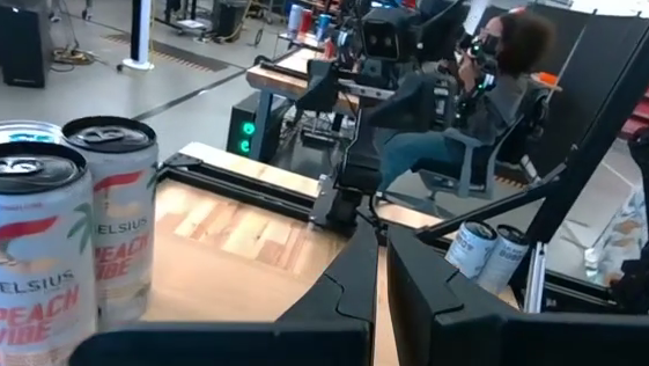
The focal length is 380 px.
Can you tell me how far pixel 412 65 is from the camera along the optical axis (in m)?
0.42

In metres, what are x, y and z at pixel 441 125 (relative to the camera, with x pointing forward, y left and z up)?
(0.388, -0.123, 0.060)

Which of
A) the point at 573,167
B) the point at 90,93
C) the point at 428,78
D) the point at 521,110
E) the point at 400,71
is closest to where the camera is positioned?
the point at 428,78

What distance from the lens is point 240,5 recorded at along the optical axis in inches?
229.28

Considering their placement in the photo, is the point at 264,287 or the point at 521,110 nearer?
the point at 264,287

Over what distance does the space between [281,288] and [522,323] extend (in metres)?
0.36

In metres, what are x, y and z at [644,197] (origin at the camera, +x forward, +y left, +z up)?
(0.704, -0.636, -0.029)

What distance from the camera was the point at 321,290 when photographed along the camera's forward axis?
0.225ft

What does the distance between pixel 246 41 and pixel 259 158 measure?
481.7 cm

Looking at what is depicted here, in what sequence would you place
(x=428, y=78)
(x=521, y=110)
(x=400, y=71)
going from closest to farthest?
(x=428, y=78)
(x=400, y=71)
(x=521, y=110)

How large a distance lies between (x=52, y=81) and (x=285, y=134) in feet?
7.00

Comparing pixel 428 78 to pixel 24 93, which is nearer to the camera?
pixel 428 78

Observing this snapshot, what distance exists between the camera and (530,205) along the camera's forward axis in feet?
2.30

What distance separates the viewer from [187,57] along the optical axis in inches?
192.05

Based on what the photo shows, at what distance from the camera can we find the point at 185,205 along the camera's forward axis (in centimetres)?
71.4

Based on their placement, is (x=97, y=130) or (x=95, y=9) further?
(x=95, y=9)

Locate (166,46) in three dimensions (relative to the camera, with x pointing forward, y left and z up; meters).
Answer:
(5.040, 2.092, 1.801)

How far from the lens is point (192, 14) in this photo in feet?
19.37

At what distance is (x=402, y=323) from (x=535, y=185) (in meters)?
0.67

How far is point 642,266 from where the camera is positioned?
0.67m

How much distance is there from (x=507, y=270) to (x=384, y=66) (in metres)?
0.38

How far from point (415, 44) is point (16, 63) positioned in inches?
145.84

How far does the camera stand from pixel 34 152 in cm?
21.2
